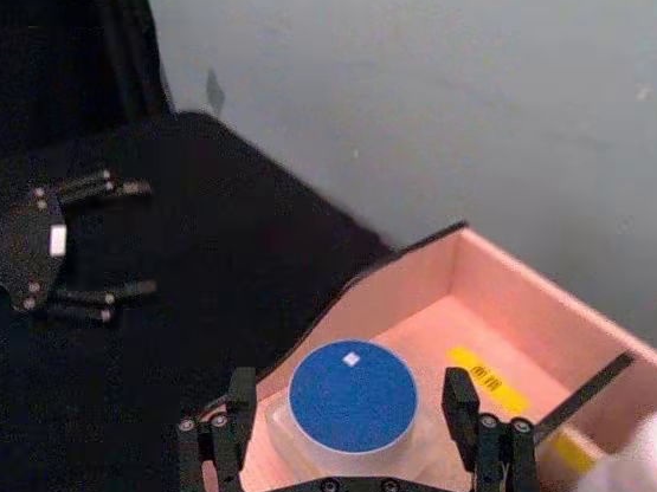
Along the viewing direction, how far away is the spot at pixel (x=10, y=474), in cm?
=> 30.7 centimetres.
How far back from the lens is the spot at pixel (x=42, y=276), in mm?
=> 271 millimetres.
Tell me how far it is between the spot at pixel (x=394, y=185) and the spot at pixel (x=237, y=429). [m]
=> 0.342 metres.
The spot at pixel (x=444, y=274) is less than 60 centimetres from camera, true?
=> Yes.
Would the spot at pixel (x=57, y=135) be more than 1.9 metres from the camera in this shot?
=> No.
